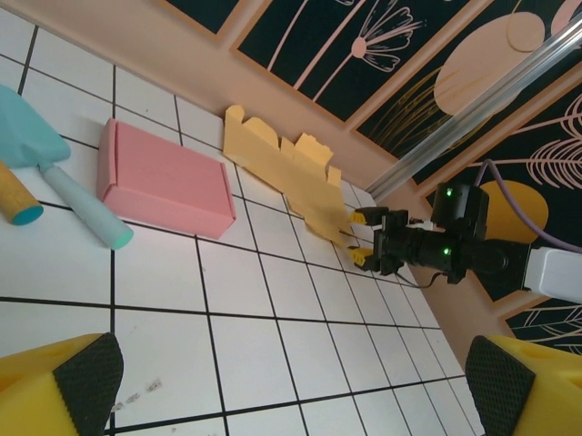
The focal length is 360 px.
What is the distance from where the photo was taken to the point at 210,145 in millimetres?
590

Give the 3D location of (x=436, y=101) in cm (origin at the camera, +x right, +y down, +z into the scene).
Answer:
(34.8, -28.2, 84.9)

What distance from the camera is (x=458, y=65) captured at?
2.571 feet

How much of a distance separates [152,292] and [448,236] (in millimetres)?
393

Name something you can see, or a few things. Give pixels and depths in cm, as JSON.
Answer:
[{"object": "sheet", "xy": [282, 168], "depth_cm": 71.5}]

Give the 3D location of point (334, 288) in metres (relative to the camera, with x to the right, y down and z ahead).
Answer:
(0.073, 0.111, 0.586)

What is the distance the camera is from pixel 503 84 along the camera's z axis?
85.0 cm

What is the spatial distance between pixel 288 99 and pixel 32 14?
42.7cm

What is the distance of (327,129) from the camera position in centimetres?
82.2

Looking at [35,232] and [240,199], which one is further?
[240,199]

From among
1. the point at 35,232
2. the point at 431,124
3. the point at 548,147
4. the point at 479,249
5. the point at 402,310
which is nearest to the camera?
the point at 35,232

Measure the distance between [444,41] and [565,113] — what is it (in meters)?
0.318

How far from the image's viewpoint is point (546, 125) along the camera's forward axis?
79.2 cm

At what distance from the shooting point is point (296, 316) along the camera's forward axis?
0.482 meters

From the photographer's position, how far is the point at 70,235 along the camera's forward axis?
33.1 centimetres

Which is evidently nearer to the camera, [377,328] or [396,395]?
[396,395]

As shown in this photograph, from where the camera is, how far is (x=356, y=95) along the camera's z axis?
2.527 ft

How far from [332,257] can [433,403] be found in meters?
0.287
